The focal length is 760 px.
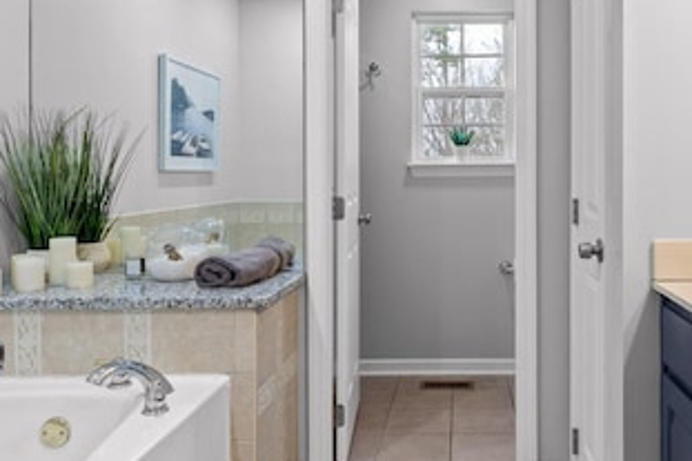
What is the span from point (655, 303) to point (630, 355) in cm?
14

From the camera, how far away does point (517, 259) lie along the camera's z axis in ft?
8.87

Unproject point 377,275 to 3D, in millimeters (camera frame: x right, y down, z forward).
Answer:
(184, 239, 4193)

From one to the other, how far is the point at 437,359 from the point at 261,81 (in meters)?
1.98

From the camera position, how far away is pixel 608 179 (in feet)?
6.35

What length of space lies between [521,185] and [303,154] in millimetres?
802

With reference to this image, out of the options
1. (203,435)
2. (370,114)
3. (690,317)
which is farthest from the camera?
(370,114)

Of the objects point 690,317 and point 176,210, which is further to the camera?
point 176,210

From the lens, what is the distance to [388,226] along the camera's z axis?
416 centimetres

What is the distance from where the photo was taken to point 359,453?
315cm

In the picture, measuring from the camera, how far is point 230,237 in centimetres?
292

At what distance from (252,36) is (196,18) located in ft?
0.74

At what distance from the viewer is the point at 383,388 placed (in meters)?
4.01

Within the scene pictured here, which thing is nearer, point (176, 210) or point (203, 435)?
point (203, 435)

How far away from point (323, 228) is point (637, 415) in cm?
135

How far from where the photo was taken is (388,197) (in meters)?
4.15

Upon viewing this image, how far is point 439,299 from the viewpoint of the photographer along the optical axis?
4.16m

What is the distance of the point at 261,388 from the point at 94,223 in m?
0.90

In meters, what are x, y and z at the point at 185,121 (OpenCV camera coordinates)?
(-0.58, -0.41, 2.94)

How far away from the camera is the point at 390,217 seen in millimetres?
4160

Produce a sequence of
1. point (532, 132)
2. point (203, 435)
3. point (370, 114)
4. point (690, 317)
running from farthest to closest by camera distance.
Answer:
1. point (370, 114)
2. point (532, 132)
3. point (203, 435)
4. point (690, 317)

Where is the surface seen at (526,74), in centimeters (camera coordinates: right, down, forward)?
(64, -55, 260)

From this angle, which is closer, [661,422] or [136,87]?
[661,422]
